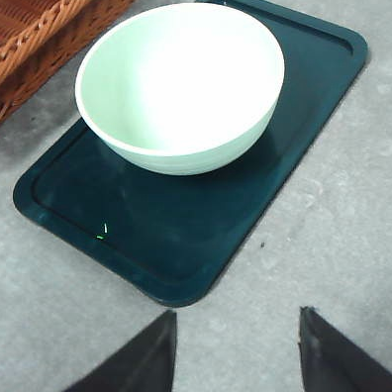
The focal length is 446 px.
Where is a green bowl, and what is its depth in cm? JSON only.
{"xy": [179, 85], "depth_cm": 33.8}
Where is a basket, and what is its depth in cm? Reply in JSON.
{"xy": [19, 69], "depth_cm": 33.7}
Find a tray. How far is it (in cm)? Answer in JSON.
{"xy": [198, 228], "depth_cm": 29.9}
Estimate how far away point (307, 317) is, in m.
0.119
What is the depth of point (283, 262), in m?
0.288
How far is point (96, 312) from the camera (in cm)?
28.1
